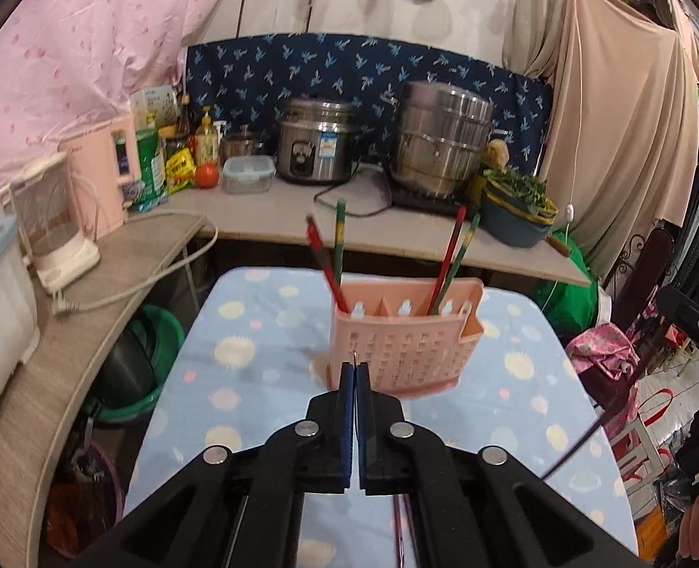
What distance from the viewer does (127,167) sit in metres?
0.49

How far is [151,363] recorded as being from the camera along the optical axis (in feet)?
1.95

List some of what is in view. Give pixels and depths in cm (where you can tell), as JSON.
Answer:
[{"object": "kettle", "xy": [51, 221]}, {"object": "counter", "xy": [278, 216], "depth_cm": 67.8}, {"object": "stacked steel steamer", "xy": [441, 139], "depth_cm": 67.3}, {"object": "dotted blue table", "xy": [238, 365], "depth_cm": 38.4}, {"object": "pink slotted utensil holder", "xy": [404, 339], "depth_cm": 30.3}, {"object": "rice cooker", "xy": [313, 142], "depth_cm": 76.4}]

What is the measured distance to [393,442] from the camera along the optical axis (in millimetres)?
71

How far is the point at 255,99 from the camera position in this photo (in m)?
0.94

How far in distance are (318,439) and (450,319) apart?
0.800 feet

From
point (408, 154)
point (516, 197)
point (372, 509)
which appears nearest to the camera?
point (372, 509)

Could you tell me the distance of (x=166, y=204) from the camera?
68.6cm

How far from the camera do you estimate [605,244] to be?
38.37 inches

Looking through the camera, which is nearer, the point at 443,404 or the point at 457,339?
the point at 457,339

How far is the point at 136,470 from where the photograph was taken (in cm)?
22.7

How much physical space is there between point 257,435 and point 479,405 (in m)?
0.30

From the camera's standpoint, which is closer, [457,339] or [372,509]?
[372,509]

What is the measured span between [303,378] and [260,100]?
3.426ft

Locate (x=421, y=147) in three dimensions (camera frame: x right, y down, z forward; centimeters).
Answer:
(18.7, -36.2, 70.7)

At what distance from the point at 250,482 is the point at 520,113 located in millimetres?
1253

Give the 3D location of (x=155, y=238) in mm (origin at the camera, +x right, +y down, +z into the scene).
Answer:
(-389, -93, 497)

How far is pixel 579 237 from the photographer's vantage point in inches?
42.33
